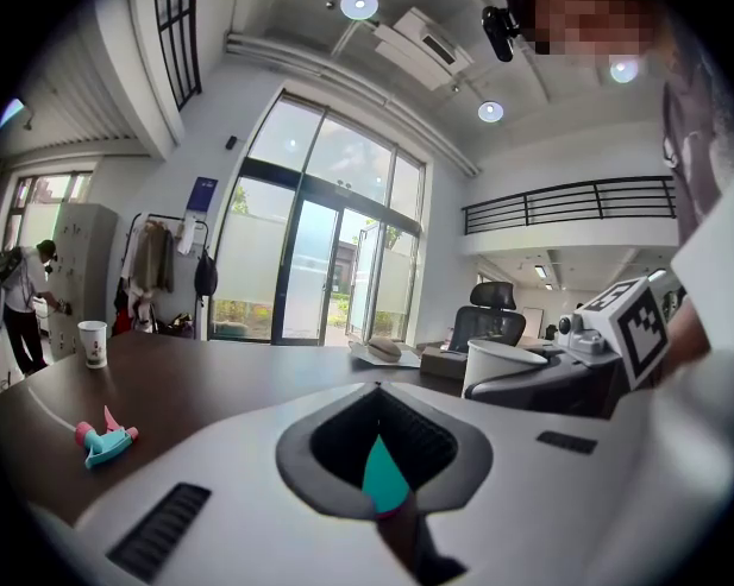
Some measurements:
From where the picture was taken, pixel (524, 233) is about 270.0 centimeters away.
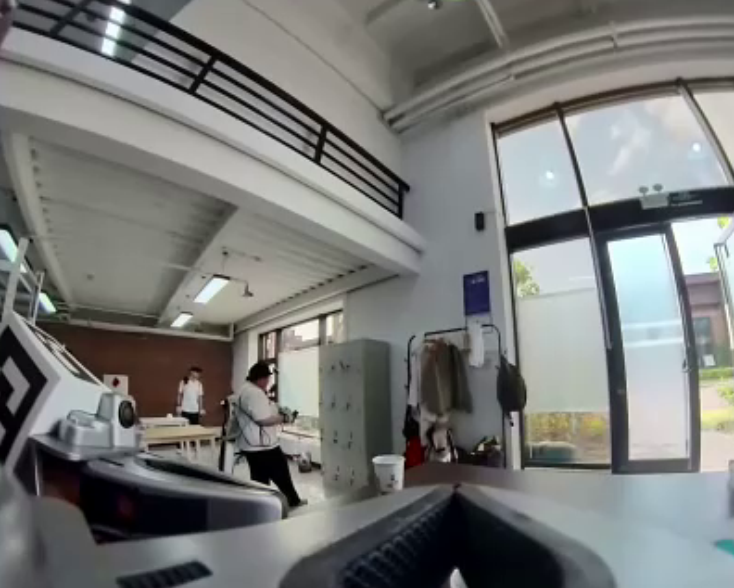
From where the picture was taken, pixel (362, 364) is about 312.3 centimeters away.
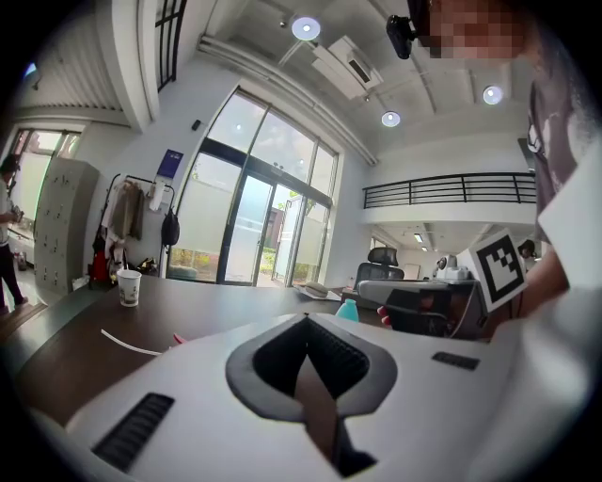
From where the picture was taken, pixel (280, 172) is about 296.6 centimeters away.
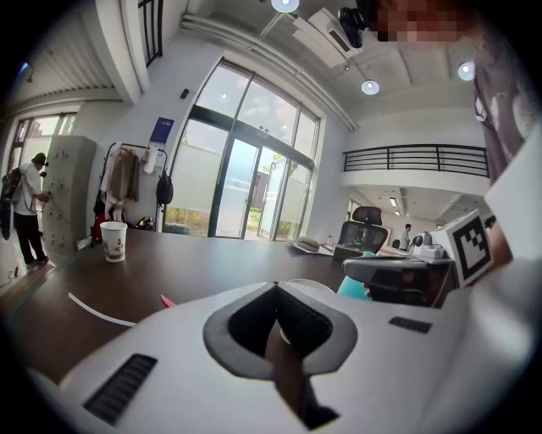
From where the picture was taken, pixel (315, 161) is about 357.4 centimeters away.
